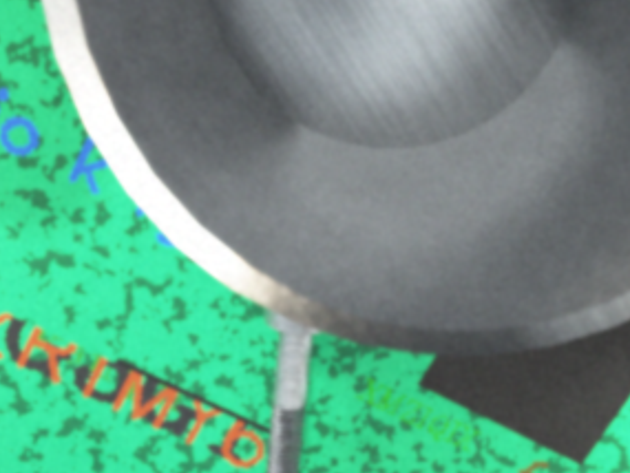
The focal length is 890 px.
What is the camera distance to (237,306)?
21.0 cm

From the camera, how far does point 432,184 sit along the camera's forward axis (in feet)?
0.53

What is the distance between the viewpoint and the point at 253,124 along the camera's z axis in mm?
159

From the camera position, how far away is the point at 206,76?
0.15 m

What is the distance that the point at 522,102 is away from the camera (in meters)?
0.19
